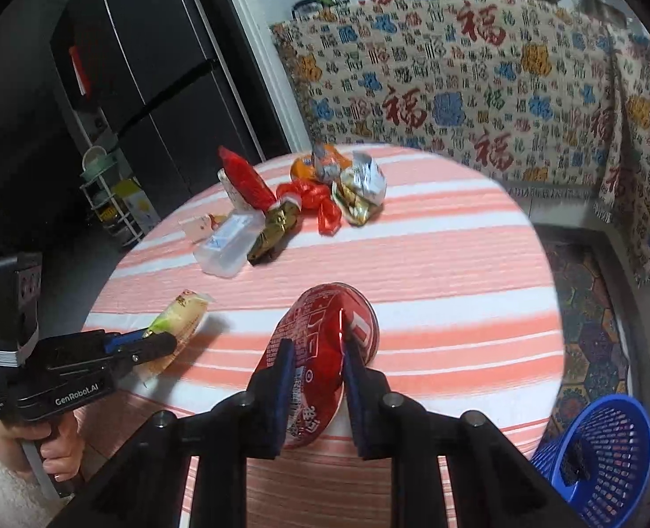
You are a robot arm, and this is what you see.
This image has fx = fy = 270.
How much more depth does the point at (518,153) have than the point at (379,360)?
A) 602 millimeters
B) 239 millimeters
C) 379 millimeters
C
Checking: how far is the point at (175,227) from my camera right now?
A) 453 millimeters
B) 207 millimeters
A
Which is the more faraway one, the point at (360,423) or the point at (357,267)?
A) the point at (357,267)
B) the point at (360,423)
A
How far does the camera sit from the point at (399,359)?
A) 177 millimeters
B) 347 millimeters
A
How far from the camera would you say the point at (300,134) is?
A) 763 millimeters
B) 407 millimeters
A
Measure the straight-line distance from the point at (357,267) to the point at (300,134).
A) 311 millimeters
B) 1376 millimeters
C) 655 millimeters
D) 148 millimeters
C
